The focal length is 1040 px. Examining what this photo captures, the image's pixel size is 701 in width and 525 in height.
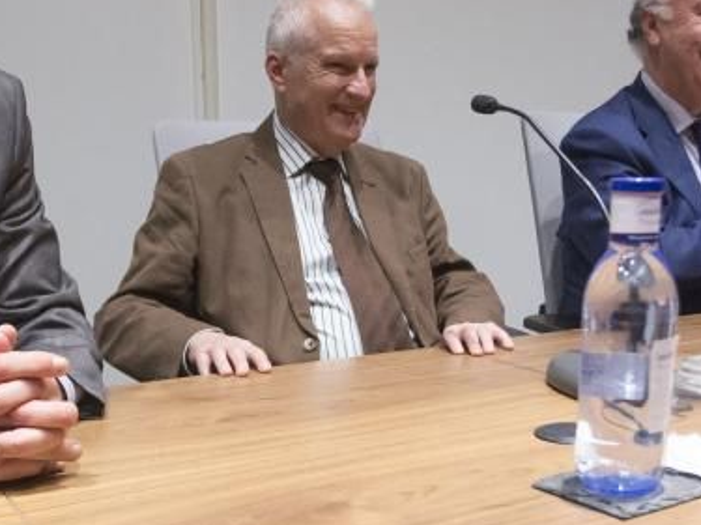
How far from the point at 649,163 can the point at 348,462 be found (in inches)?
52.5

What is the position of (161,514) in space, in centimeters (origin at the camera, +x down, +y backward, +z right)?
(20, -80, -15)

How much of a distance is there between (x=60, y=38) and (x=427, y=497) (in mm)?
2035

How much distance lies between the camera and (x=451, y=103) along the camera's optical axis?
123 inches

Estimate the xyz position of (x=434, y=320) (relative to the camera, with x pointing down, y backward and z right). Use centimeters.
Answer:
(11, -196, 16)

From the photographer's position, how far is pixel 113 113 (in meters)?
2.67

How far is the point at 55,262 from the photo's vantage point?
1364 millimetres

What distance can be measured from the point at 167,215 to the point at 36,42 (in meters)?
0.88

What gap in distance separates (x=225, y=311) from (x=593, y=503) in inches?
44.8

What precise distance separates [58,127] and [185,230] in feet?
2.87

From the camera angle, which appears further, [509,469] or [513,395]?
[513,395]

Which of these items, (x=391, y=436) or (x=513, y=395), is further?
(x=513, y=395)

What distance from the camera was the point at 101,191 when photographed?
2.68m

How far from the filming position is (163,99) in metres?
2.73

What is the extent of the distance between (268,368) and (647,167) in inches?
39.6

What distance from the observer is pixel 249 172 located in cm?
193

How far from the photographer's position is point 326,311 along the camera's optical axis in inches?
75.4

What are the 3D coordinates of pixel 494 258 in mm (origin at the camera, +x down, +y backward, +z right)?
(-5, -3291, 455)

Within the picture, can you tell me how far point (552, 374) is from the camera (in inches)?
49.0

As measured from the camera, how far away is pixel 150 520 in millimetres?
792
